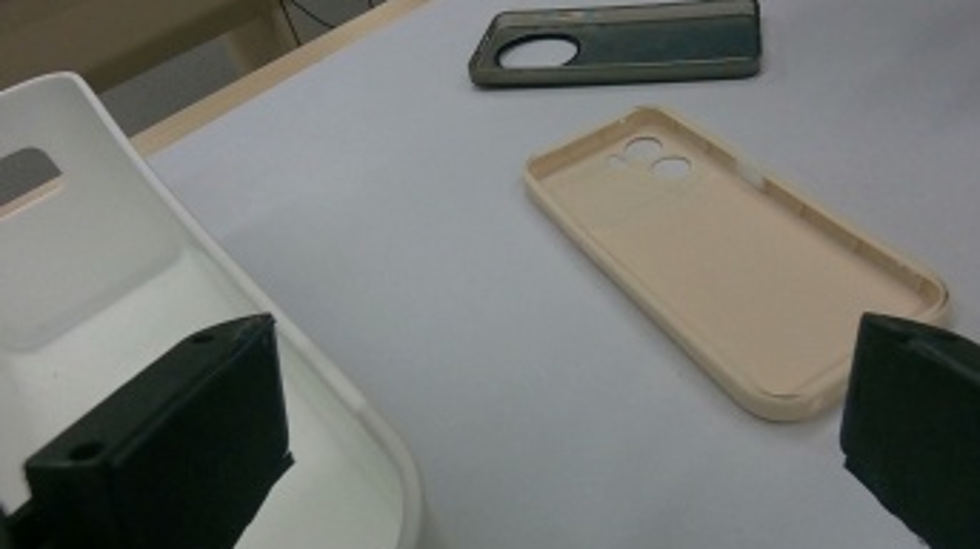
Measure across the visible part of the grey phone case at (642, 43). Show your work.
Real size ≈ 17.3 cm
Edges: (474, 53), (762, 37)
Apparent size = √((762 − 474)² + (53 − 37)²) = 288 px
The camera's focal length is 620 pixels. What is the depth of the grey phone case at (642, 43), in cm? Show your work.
Distance = focal length × real size / apparent size = 620 × 17.3 / 288 = 37.2 cm
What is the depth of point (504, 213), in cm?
29.1
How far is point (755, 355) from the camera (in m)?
0.211
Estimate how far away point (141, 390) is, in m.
0.071
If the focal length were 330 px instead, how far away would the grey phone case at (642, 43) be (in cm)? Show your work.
Distance = focal length × real size / apparent size = 330 × 17.3 / 288 = 19.8 cm
